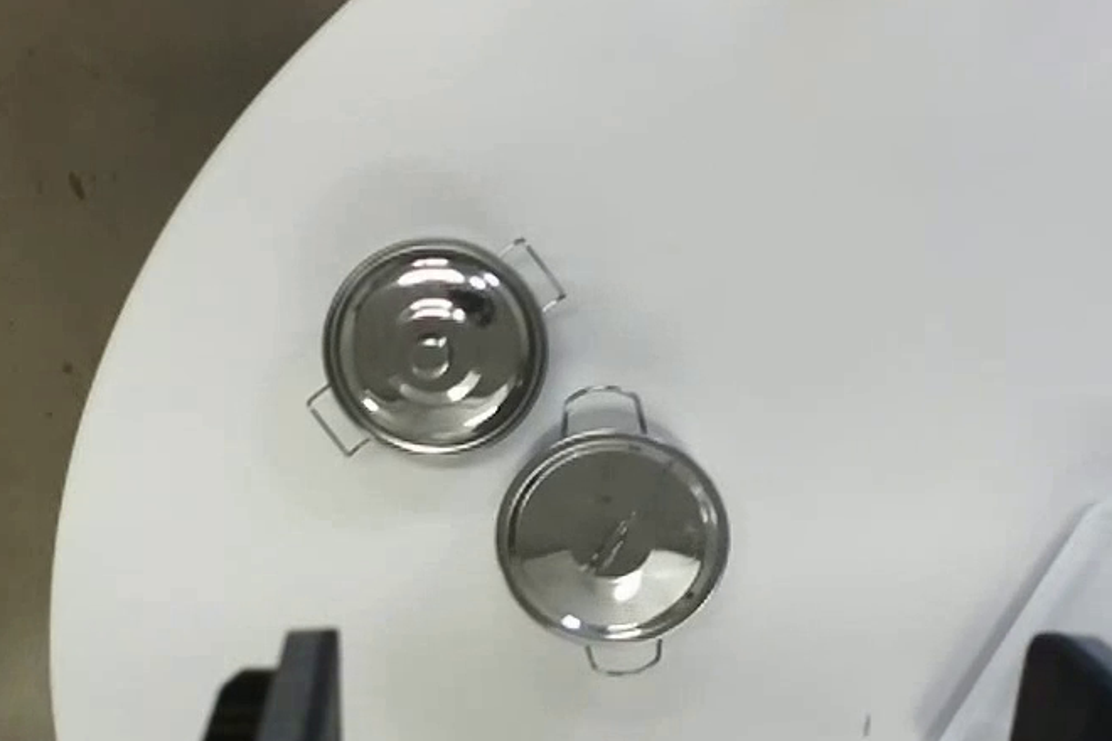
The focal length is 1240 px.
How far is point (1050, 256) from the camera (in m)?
0.545
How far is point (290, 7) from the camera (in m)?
1.257
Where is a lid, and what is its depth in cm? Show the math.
Position in the image: (435, 320)
Endpoints: (324, 346), (545, 346)
Span in the image = 545 - 324 = 221 px
Physical span ≈ 10.1 cm
Depth = focal length × physical span / span in the image = 1240 × 10.1 / 221 = 56.7 cm
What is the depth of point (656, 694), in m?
0.628
